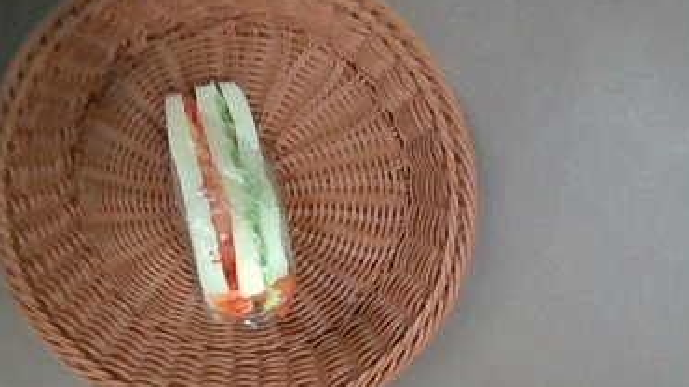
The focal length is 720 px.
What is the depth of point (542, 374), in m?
0.48
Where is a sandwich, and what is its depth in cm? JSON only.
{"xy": [228, 201], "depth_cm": 37.9}
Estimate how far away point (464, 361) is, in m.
0.48
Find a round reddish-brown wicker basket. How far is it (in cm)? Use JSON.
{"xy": [382, 296], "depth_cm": 46.3}
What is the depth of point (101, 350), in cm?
46.1
